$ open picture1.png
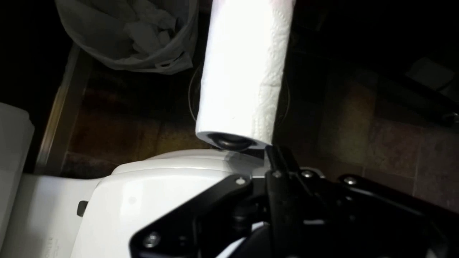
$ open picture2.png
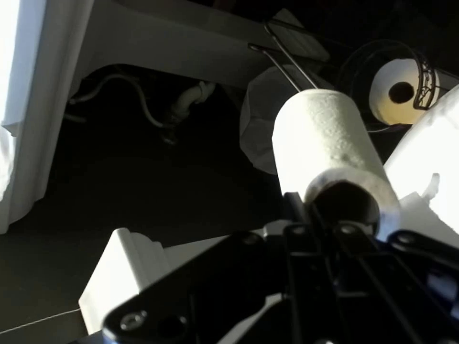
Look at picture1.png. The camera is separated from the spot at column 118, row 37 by 66 cm.
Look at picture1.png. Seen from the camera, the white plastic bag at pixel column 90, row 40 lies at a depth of 56 cm.
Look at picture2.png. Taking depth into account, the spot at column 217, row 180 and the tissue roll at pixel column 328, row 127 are 80 cm apart.
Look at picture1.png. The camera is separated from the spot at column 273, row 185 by 12 cm.
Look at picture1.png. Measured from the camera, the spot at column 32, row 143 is 66 cm away.
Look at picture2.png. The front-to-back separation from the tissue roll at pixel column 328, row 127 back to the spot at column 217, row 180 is 79 cm.
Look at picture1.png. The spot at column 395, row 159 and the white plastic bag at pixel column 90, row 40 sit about 86 cm from each other.
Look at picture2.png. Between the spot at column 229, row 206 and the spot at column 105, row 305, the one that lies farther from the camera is the spot at column 229, row 206.
